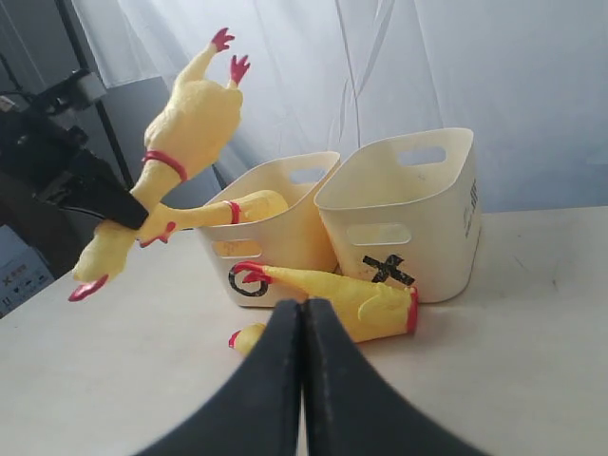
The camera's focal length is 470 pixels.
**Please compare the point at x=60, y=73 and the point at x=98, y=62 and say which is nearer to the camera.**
That's the point at x=98, y=62.

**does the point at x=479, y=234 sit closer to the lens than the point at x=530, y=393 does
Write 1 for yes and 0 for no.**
0

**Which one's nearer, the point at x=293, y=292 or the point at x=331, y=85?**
The point at x=293, y=292 is closer to the camera.

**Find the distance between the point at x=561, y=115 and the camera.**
28.5 inches from the camera.

